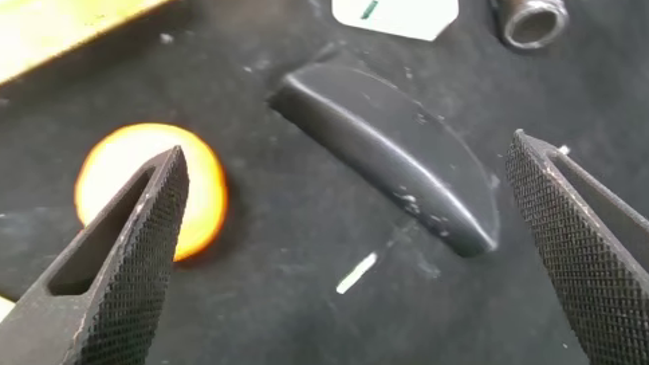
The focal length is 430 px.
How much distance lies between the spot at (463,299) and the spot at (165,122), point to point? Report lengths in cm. About 23.3 centimeters
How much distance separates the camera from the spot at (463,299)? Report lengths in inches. About 12.0 inches
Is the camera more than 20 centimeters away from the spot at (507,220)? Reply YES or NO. YES
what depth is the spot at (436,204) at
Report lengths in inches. About 11.1 inches
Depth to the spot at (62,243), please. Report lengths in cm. About 23.7 centimeters
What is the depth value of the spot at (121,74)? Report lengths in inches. About 10.5 inches
